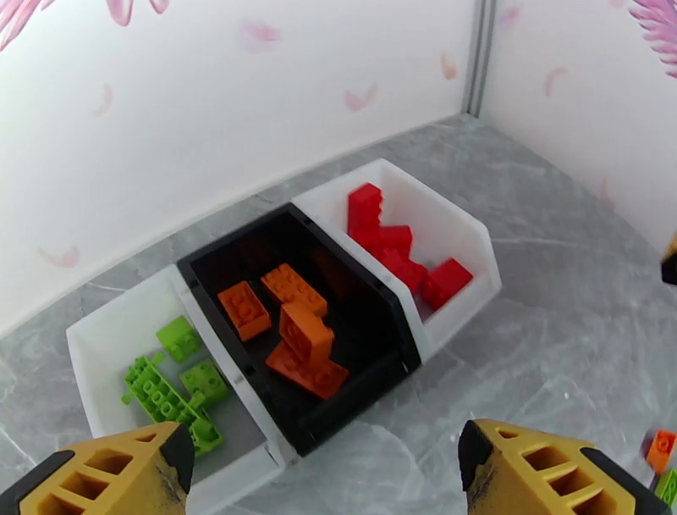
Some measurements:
Which side of the orange brick at (x=322, y=381), right or left as the camera sees it, would you poke so that it slides closer to the green lego at (x=177, y=336)?
[a] right
[b] left

[a] right

From the camera's view, the space between the green lego at (x=177, y=336) and the orange brick at (x=322, y=381) lies on which side of the orange brick at (x=322, y=381), left or right?
[a] left
[b] right

[a] left

